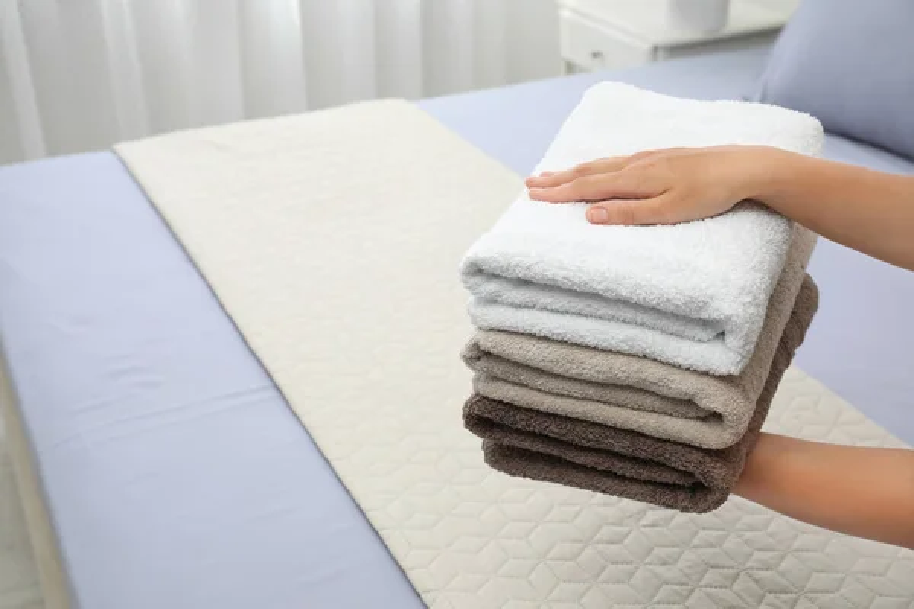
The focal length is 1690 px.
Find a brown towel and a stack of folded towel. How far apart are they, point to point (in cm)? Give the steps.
Brown towel: pixel (637, 378), depth ≈ 128.1 cm
Stack of folded towel: pixel (639, 315), depth ≈ 128.6 cm
Difference in the image plane ≈ 4.7 cm
Depth difference = 128.6 - 128.1 = 0.5 cm
Straight-line distance = √(difference in the image plane² + depth difference²) = √(4.7² + 0.5²) = 4.7 cm
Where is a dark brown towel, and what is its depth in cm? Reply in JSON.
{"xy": [625, 446], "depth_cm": 130.6}
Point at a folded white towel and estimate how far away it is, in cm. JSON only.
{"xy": [642, 265], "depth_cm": 128.8}
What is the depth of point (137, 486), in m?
1.587
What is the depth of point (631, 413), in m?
1.299
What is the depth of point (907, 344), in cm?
178.5
